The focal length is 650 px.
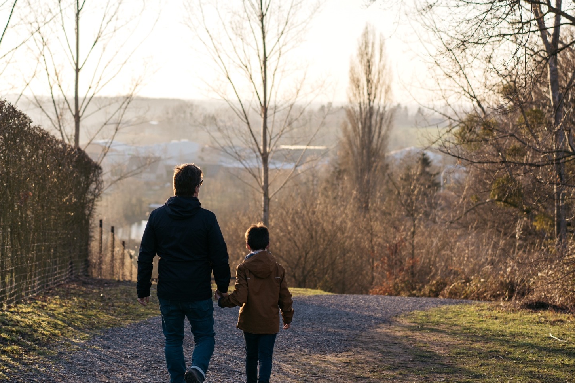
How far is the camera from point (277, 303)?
505 cm

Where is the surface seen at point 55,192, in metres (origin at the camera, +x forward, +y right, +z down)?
(11.05, -4.02, 0.01)

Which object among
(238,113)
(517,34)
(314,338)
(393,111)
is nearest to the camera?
(517,34)

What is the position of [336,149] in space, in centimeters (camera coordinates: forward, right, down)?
(4007, 297, -257)

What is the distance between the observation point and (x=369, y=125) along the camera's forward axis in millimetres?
29213

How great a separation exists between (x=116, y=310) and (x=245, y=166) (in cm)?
862

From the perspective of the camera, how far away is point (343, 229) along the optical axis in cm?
2008

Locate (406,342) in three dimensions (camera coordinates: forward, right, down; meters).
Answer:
(8.66, 1.55, 1.98)

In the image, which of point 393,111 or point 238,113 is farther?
point 393,111

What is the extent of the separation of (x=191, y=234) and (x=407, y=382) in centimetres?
280

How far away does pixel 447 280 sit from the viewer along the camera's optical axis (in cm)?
1624

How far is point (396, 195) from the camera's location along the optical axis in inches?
965

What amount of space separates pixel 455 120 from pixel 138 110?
1027 centimetres

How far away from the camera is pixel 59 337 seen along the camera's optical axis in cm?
757

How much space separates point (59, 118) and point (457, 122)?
9571 mm

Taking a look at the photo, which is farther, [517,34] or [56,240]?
[56,240]

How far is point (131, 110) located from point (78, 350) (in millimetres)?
12780

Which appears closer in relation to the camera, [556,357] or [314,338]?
[556,357]

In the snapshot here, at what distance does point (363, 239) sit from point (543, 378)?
14.3 metres

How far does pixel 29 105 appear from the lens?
15420 mm

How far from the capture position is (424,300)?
13532 millimetres

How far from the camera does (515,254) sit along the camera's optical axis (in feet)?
47.8

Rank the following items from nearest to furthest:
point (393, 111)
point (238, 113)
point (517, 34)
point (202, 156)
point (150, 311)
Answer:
point (517, 34)
point (150, 311)
point (238, 113)
point (393, 111)
point (202, 156)
